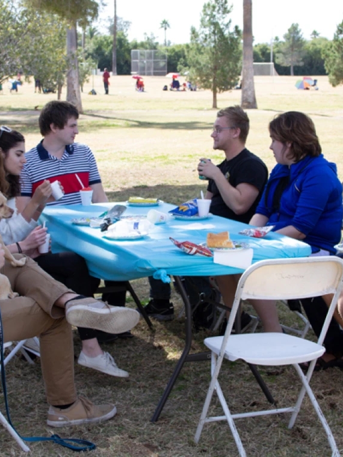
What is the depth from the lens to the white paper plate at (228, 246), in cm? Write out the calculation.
Edge pixels: (206, 245), (249, 245)
Physical size across the view ≈ 20.0 cm
Apparent size = 249 - 206 = 43 px
Focal length ≈ 620 px
Distance = focal length * physical size / apparent size = 620 * 20.0 / 43 = 288.4 cm
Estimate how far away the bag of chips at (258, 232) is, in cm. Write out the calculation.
Edge pixels: (238, 233), (271, 229)
Physical size across the view ≈ 18.2 cm
Apparent size = sqrt((271 - 238)^2 + (233 - 229)^2) = 33 px
Distance = focal length * physical size / apparent size = 620 * 18.2 / 33 = 341.9 cm
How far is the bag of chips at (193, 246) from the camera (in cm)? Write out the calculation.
Edge pixels: (173, 243), (212, 253)
Physical size across the view ≈ 19.5 cm
Apparent size = sqrt((212 - 173)^2 + (253 - 243)^2) = 40 px
Distance = focal length * physical size / apparent size = 620 * 19.5 / 40 = 302.2 cm
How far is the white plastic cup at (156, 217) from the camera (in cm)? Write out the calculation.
Edge pixels: (147, 213), (168, 220)
Physical size across the view ≈ 13.2 cm
Apparent size = sqrt((168 - 147)^2 + (220 - 213)^2) = 22 px
Distance = focal length * physical size / apparent size = 620 * 13.2 / 22 = 372.0 cm
